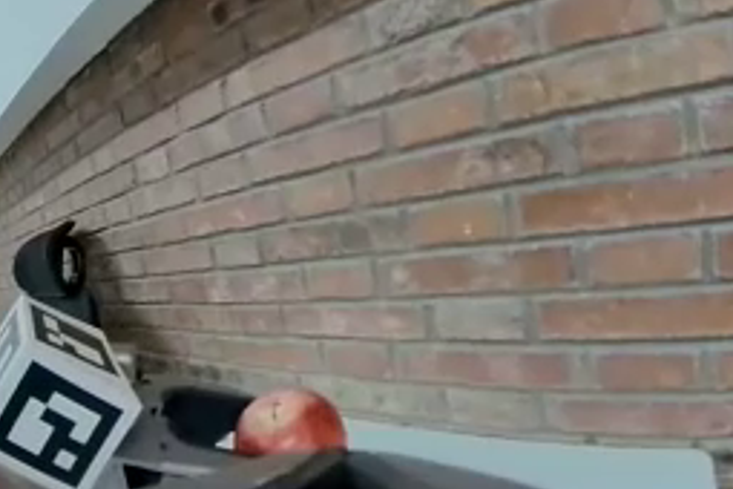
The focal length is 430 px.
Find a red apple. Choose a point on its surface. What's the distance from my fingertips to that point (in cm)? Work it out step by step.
Where the fingertips would meet: pixel (345, 447), depth ≈ 10.7 cm
Red apple: pixel (283, 418), depth ≈ 27.7 cm
Forward = object depth - fingertip depth = 27.7 - 10.7 = 17.0 cm
Right of the fingertips ≈ -5.3 cm
Down from the fingertips ≈ 6.5 cm
Straight-line distance = sqrt(forward^2 + right^2 + down^2) = sqrt(17.0^2 + (-5.3)^2 + 6.5^2) = 19.0 cm
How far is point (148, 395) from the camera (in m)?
0.264
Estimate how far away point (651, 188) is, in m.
0.356
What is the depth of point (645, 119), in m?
0.344
